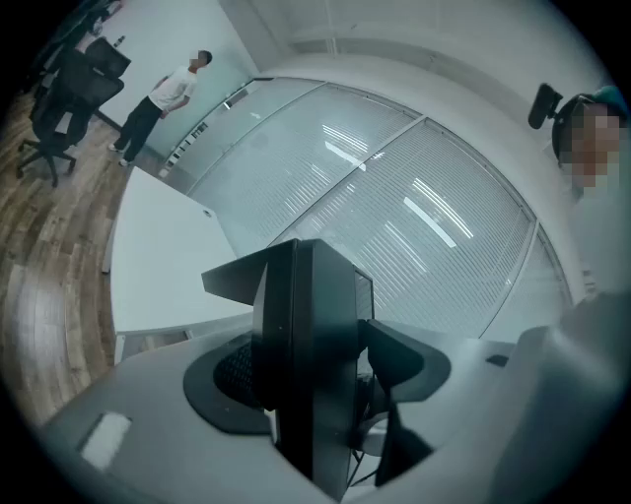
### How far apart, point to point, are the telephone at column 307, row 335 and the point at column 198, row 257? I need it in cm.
A string stretched from the telephone at column 307, row 335 to the point at column 198, row 257 would measure 74.9 centimeters.

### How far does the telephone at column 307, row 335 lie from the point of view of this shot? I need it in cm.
The photo places the telephone at column 307, row 335 at a depth of 7.8 centimeters.

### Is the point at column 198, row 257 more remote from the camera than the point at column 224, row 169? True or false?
False

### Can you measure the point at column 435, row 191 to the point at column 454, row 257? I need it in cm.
The estimated distance from the point at column 454, row 257 to the point at column 435, row 191 is 36.8 centimeters.

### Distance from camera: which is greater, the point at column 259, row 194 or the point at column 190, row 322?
Of the point at column 259, row 194 and the point at column 190, row 322, the one sitting further away is the point at column 259, row 194.

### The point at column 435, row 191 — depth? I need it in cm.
Looking through the camera, the point at column 435, row 191 is about 65.6 centimeters away.

